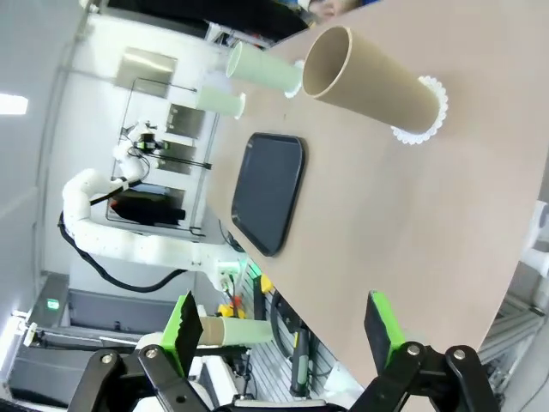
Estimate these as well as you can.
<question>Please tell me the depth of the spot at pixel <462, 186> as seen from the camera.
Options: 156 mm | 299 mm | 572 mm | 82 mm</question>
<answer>299 mm</answer>
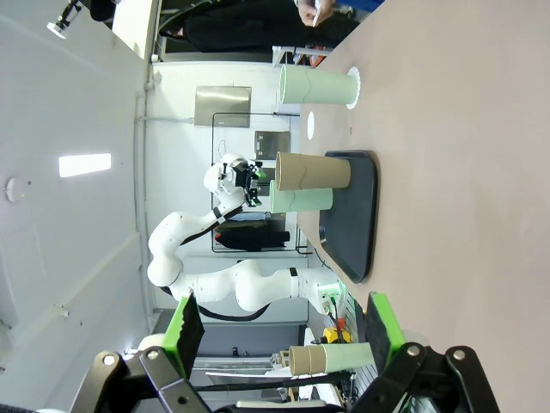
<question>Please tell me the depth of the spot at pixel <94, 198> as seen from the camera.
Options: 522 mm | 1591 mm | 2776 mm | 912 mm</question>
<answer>2776 mm</answer>
